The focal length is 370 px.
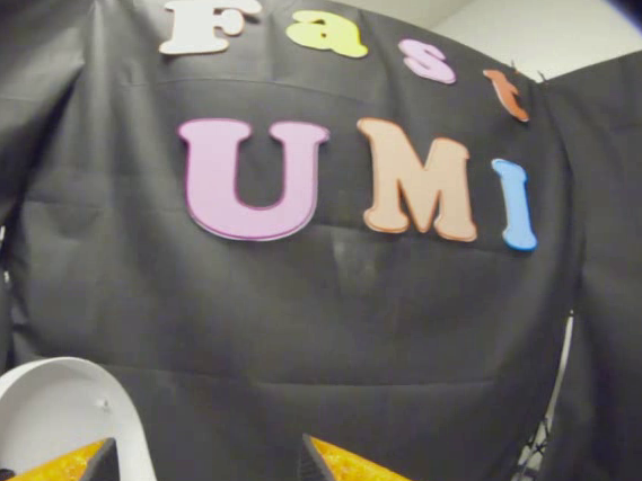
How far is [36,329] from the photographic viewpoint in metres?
0.540

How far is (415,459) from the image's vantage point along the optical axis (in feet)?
2.334

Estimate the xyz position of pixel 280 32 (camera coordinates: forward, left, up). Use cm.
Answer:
(90.2, 6.0, 69.4)

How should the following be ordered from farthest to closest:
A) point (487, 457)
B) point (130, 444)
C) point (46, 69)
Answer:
point (487, 457), point (46, 69), point (130, 444)

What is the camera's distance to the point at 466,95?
40.85 inches

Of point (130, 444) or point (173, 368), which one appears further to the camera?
point (173, 368)

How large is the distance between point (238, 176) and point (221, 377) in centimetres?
47.3

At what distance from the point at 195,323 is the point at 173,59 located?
29.53 inches

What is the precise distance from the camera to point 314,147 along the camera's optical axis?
81.4 centimetres

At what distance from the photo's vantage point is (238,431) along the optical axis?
0.625 metres

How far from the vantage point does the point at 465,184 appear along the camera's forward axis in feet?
2.999

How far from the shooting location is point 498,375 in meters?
0.820

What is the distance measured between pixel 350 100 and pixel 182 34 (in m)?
0.488

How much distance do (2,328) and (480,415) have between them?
111.2 centimetres

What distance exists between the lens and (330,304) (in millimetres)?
735

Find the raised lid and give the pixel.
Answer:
(53, 411)

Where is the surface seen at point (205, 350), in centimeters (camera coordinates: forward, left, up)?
(64.8, 21.5, -24.0)
